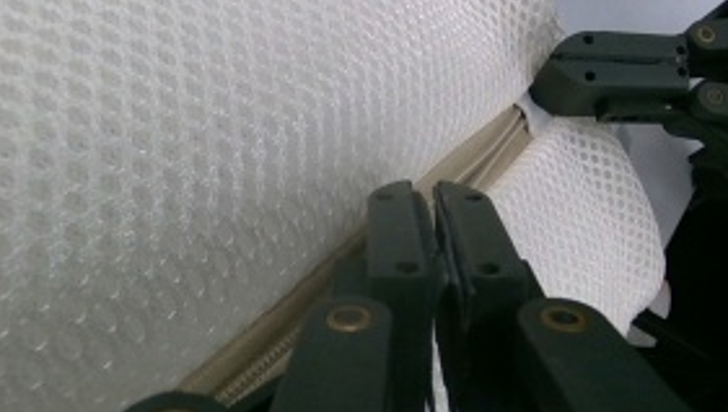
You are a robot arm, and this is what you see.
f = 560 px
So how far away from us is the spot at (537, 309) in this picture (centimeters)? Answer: 7
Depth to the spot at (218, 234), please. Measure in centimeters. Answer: 11
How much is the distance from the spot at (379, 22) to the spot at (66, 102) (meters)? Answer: 0.08
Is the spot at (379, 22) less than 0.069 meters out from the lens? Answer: no
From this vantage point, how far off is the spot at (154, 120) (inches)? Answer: 4
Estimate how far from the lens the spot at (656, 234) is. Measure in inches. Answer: 7
